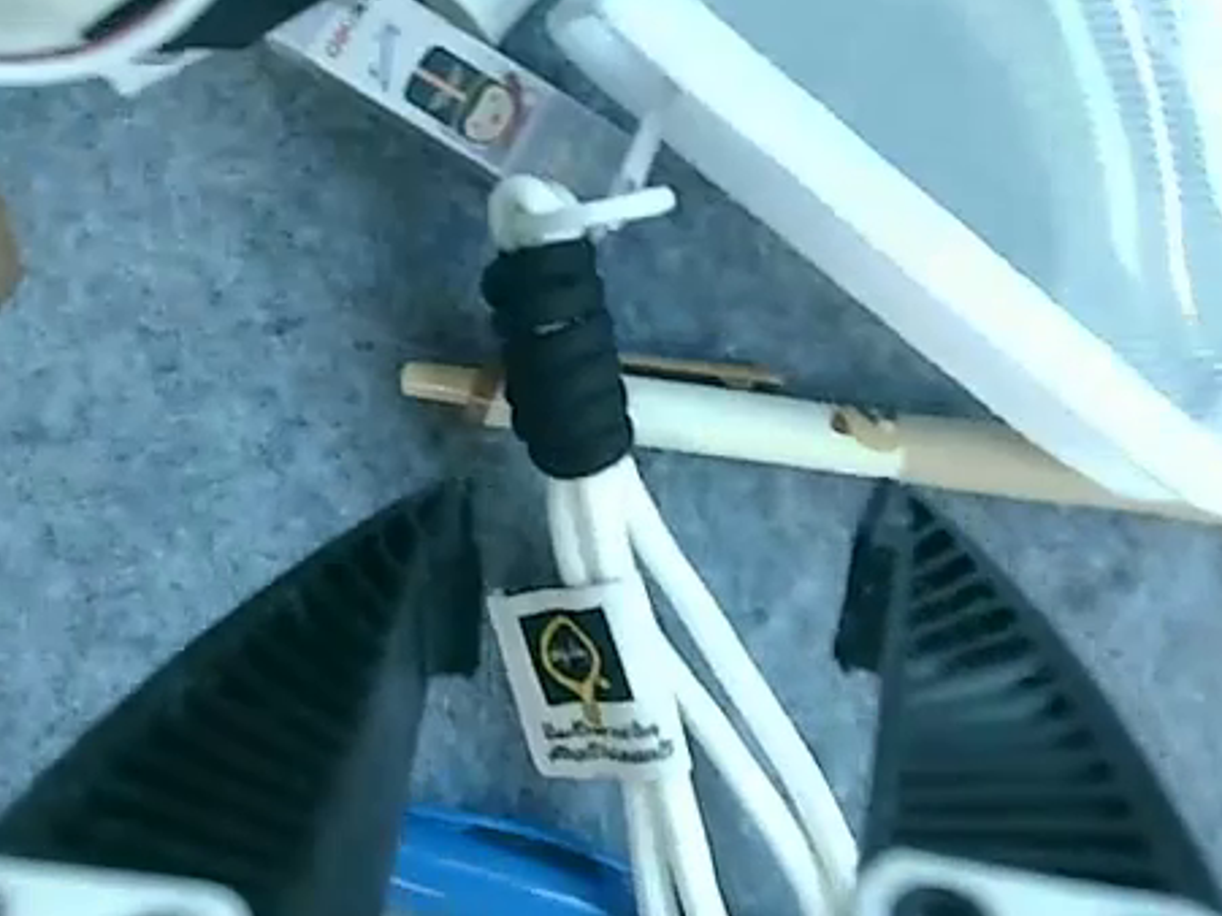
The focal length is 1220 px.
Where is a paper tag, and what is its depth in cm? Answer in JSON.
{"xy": [581, 646], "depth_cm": 17.6}
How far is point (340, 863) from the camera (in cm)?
8.7
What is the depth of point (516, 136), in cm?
18.0
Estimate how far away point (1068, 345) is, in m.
0.168
